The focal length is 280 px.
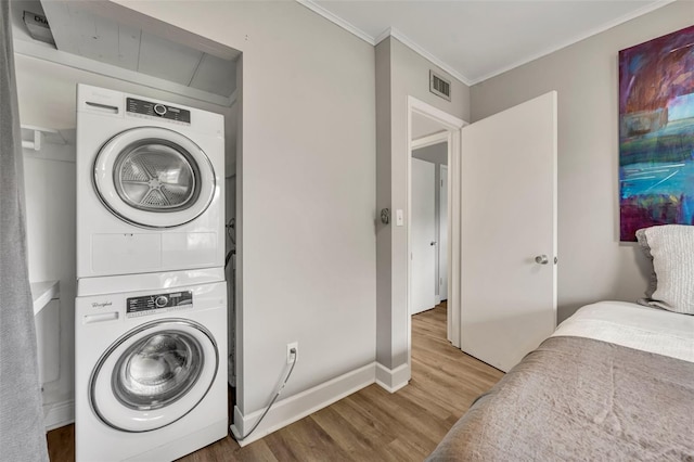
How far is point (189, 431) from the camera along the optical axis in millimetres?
1389

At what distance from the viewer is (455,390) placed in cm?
196

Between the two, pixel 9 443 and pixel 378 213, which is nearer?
pixel 9 443

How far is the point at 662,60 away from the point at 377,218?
1.95 metres

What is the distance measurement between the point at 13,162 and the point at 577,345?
184 centimetres

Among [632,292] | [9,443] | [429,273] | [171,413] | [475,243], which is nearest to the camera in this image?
[9,443]

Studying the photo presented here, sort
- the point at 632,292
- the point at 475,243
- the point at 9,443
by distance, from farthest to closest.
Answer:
the point at 475,243 → the point at 632,292 → the point at 9,443

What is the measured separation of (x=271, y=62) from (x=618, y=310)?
2.26 metres

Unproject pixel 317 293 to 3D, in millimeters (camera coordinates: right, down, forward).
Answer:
(-189, 396, 1798)

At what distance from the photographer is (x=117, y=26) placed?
1.51 metres

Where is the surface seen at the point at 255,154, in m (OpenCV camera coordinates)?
(-0.50, -0.42, 1.54)

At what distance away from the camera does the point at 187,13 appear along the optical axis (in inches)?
52.7

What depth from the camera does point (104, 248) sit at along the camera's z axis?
1.24 meters

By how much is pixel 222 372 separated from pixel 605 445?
1.50m

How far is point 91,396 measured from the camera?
117cm

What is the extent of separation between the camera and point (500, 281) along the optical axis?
223 cm

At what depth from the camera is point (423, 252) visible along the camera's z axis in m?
3.87

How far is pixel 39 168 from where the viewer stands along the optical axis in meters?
1.56

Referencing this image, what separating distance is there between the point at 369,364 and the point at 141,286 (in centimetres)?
152

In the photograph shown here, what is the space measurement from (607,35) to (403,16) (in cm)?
139

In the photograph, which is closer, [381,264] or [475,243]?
[381,264]

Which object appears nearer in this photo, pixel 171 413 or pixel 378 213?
pixel 171 413

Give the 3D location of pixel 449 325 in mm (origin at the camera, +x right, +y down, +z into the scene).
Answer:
(1000, 926, 2762)
